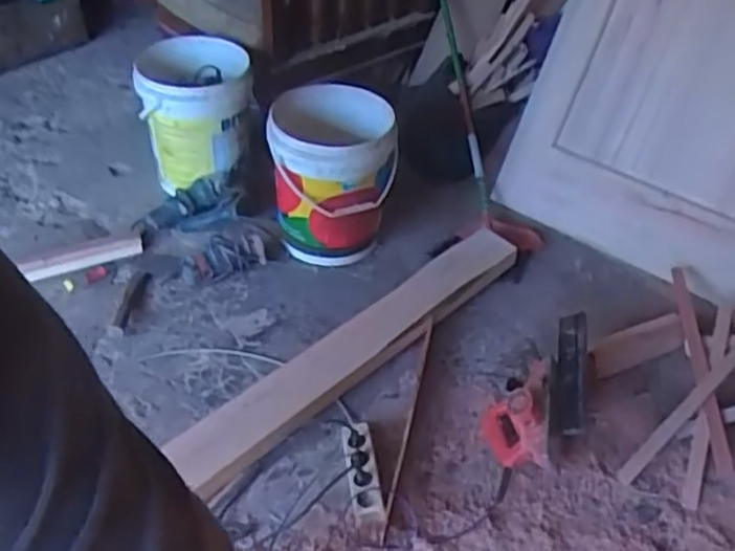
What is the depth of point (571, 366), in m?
1.542
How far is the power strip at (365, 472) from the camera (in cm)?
142.5
